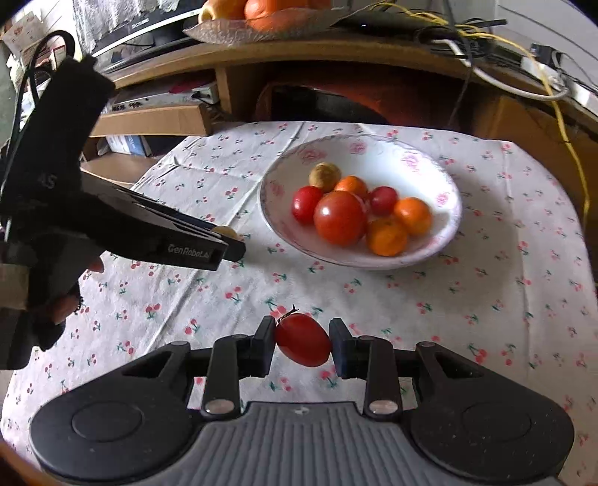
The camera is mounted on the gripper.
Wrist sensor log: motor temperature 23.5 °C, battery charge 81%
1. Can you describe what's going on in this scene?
A black gripper is holding a small red tomato over a table covered with a white cloth patterned with little red flowers. Behind it sits a white flowered dish holding red and orange tomatoes, and another black gripping device reaches in from the left. A wooden shelf with fruit and tangled cables stands in the background.
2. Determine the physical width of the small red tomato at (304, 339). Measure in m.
0.032
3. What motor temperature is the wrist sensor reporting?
23.5 °C
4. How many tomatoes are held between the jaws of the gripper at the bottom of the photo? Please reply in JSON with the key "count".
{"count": 1}
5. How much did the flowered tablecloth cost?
I can't tell the tablecloth's price from a photo.
